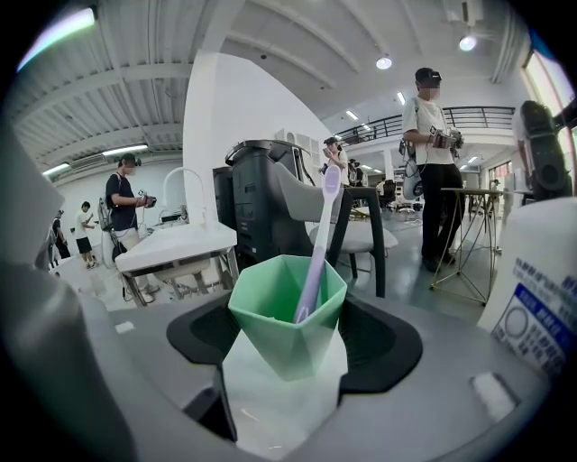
**Tell me the distance between the camera and the spot at (262, 155). In centimeters, please. No need to be exact.**
85

**Which is nearer to us in this shot, the spot at (303, 169) or the spot at (307, 128)?**
spot at (303, 169)

**Is the spot at (316, 145) more remote from the camera than the spot at (345, 169)? Yes or no?**
Yes.

**i need the depth for the spot at (302, 124)
In centimeters, please. No need to be exact.**
263

**Using depth, how far is the spot at (316, 145) from the spot at (262, 155)? In centimeters, please. No need to be exact.**
243

**How much distance lies between the spot at (307, 128) and the spot at (349, 263), point to point? In centimeters, please. No need to be exact.**
302

**From where this photo was taken, how far away is the spot at (349, 263)? In centimeters, please. No need to be exact.**
120

